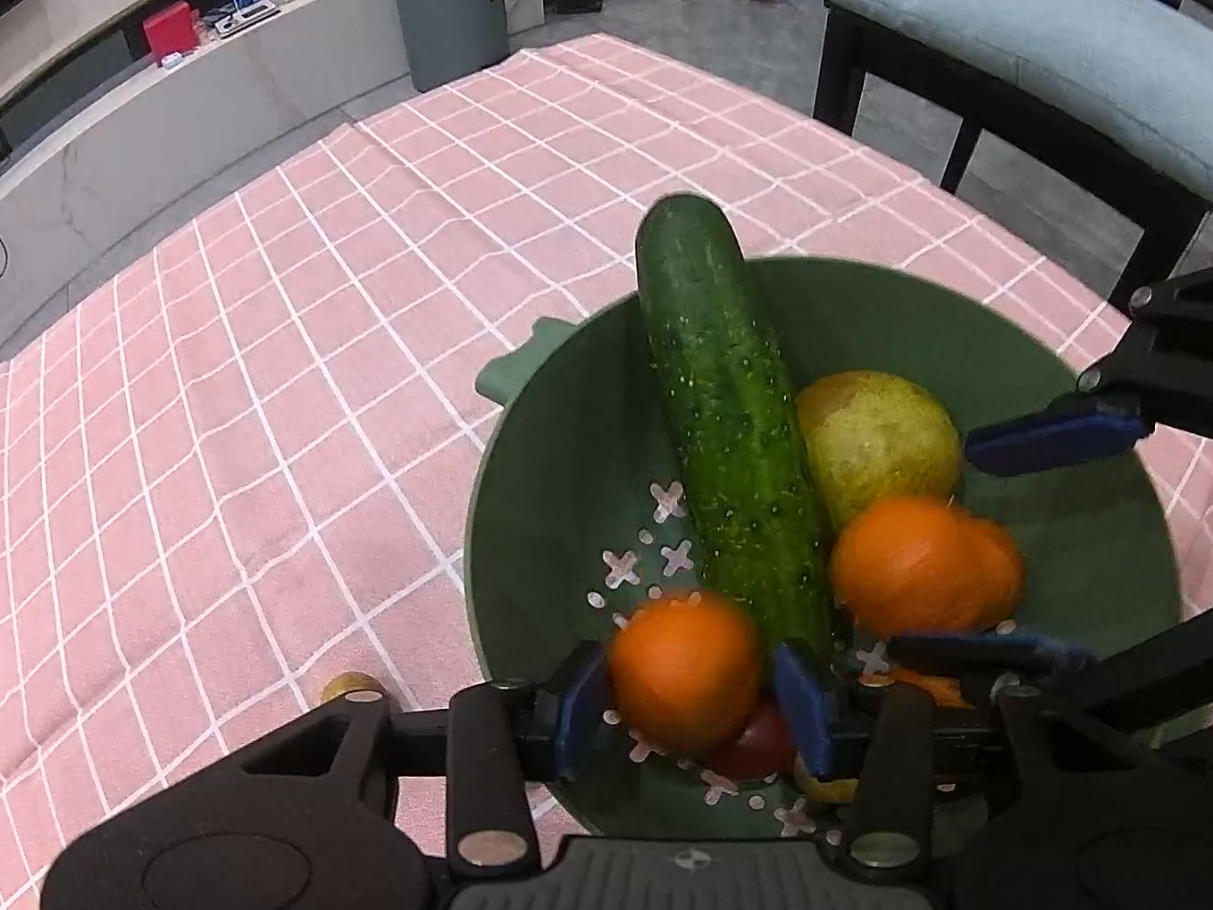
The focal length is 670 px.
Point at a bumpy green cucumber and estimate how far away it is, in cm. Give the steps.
Location: (733, 437)
Opposite edges: (672, 446), (798, 417)
Apparent size = √((798 - 672)² + (446 - 417)²) = 129 px
True size ≈ 3.6 cm
Depth = focal length × true size / apparent size = 670 × 3.6 / 129 = 18.7 cm
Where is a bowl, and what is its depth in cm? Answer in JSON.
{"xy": [1091, 526], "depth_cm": 19.3}
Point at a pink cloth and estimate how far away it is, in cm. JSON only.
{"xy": [242, 401], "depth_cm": 28.5}
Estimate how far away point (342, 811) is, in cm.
6.1
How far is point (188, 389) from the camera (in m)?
0.29
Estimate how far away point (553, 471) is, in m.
0.20
